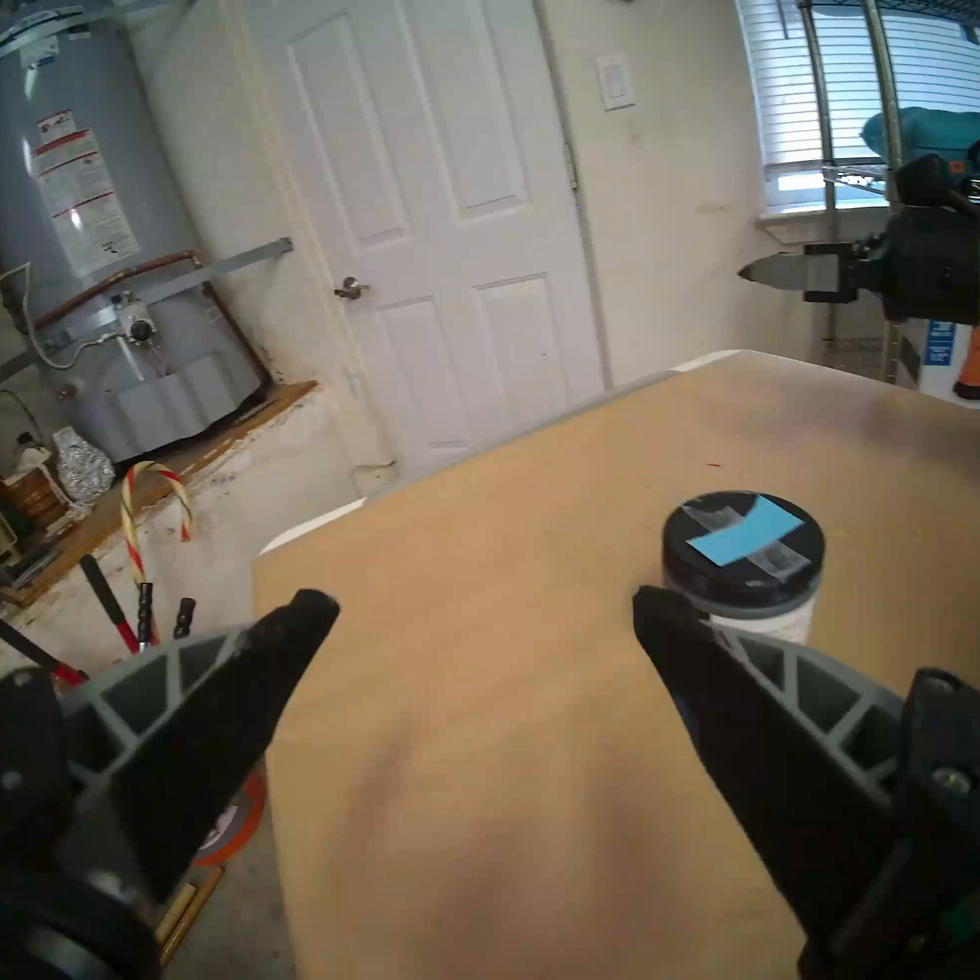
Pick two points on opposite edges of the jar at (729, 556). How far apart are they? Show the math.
Actual size ≈ 6.8 cm
Edge pixels: (661, 540), (820, 577)
Size in the image = √((820 − 661)² + (577 − 540)²) = 163 px
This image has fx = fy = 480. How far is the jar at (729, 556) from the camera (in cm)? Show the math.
Distance = focal length × actual size / size in the image = 480 × 6.8 / 163 = 20.0 cm
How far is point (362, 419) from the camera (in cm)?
174.0
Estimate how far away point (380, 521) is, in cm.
43.9
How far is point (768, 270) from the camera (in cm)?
32.6
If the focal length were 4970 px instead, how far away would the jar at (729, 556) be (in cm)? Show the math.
Distance = focal length × actual size / size in the image = 4970 × 6.8 / 163 = 207.3 cm
